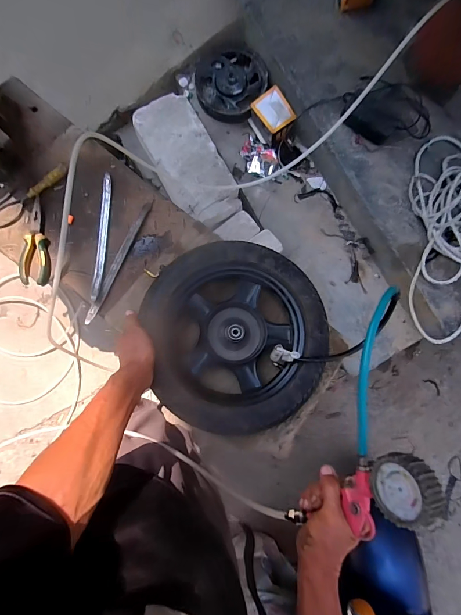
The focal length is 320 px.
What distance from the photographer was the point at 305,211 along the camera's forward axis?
1.196 metres

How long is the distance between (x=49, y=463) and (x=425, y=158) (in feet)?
4.379

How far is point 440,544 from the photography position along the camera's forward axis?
1.324m

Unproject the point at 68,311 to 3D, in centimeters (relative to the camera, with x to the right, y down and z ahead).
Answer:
(-68.2, 1.8, 136.1)

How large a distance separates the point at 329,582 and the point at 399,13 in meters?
1.599

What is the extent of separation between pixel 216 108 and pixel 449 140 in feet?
2.697

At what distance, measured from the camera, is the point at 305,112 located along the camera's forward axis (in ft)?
3.674

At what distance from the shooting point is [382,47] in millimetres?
1117

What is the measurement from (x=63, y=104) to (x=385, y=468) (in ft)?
5.085

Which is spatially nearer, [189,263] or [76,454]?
[76,454]

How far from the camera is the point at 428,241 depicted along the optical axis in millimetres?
1055

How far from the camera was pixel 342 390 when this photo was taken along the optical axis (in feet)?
4.555

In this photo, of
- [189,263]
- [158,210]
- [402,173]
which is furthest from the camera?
[402,173]

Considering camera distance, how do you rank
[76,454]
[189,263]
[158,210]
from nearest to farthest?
[76,454], [189,263], [158,210]

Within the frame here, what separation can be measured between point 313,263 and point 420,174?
45.2 centimetres

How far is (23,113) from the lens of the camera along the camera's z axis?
2.458 ft

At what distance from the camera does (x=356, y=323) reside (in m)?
1.162

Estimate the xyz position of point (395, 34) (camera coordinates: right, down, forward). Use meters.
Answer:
(0.567, -0.938, 1.108)

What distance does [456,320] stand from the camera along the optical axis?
41.44 inches

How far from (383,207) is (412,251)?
174 mm

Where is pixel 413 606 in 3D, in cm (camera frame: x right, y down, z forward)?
(46.8, 76.3, 82.5)

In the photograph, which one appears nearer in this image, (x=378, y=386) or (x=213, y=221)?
(x=213, y=221)

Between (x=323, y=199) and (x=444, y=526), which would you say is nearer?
(x=323, y=199)
